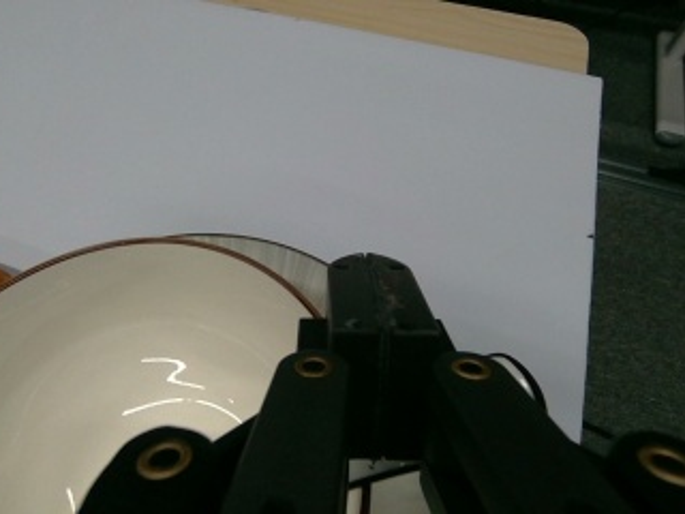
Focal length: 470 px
* **lens-to-bowl at pixel 80,363 distance (centimeters):** 13
* **farther item, the surface at 619,163 vs the surface at 472,110:** surface at 619,163
* **estimated depth of the surface at 22,232 (centimeters):** 22
